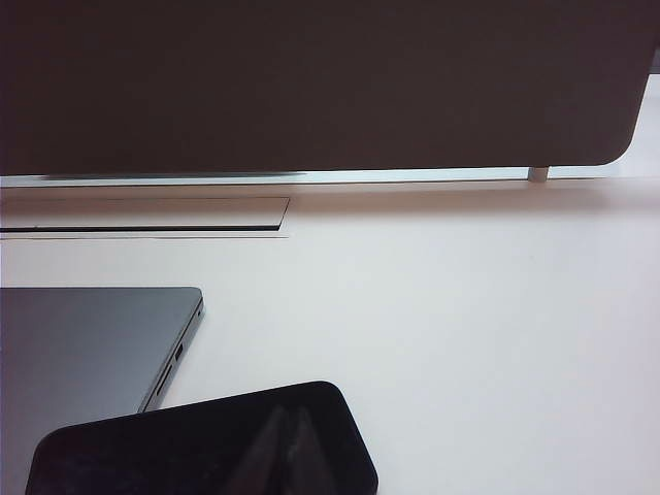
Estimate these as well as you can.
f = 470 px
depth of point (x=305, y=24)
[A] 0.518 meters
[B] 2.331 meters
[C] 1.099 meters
A
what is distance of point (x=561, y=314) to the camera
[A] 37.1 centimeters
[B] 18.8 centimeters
A
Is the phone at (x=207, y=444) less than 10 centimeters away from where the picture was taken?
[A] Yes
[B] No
B
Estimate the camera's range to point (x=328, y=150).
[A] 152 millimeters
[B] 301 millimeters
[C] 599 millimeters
C
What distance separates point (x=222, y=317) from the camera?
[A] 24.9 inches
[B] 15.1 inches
B
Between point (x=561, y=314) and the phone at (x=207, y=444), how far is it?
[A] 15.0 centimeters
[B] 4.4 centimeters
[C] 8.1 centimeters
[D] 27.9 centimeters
D
